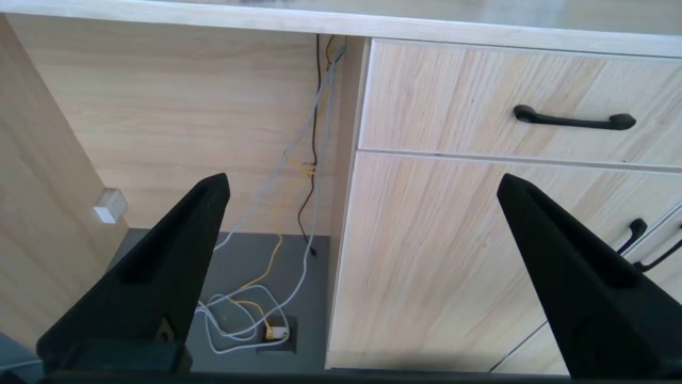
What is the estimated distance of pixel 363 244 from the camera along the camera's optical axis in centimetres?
49.6

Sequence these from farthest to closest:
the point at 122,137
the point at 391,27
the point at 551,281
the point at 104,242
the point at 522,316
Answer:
the point at 104,242 > the point at 122,137 > the point at 522,316 > the point at 391,27 > the point at 551,281

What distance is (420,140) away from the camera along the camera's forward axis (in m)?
0.356

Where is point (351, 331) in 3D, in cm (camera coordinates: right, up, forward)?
(1.3, -26.2, 74.3)

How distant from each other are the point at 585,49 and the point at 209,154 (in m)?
0.943

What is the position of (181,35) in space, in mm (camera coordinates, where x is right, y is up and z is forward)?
(-363, 377, 783)

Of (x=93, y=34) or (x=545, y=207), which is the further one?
(x=93, y=34)

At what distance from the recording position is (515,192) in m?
0.122

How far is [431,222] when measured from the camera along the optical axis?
1.504 ft

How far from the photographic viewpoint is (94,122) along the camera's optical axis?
3.118ft

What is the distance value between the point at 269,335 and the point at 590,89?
3.272 ft

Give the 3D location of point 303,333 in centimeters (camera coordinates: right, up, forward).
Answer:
(-12.6, -38.9, 108.5)

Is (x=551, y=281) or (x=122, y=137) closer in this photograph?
(x=551, y=281)

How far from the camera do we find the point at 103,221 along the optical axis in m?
1.112

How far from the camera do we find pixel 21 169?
2.696 ft

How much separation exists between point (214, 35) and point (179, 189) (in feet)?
1.765

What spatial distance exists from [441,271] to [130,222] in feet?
3.782

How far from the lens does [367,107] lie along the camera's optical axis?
32.7 cm

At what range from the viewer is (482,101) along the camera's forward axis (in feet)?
1.058

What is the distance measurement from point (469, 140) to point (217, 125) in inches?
30.35

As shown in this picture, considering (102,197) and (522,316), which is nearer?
(522,316)

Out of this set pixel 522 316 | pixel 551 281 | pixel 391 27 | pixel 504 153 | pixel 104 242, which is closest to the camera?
pixel 551 281

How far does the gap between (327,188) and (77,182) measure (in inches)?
28.03
